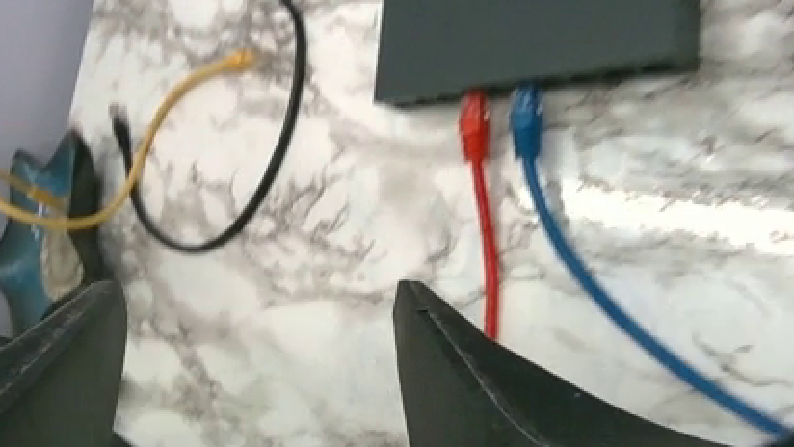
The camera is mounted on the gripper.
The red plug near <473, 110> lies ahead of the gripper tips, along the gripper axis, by 190 millimeters.
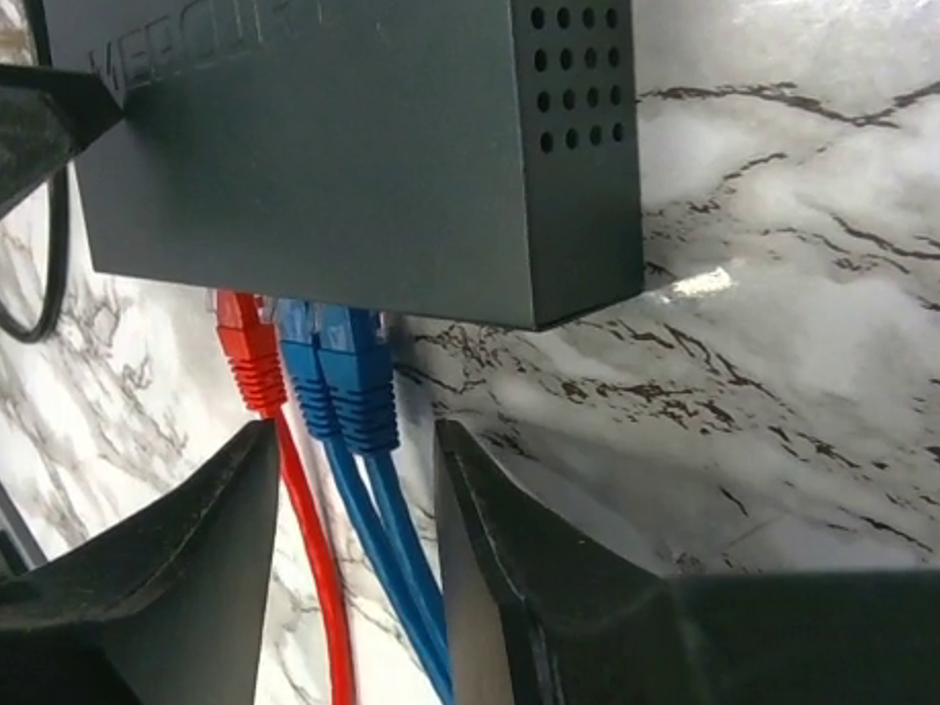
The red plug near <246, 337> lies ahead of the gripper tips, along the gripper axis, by 38 millimeters.
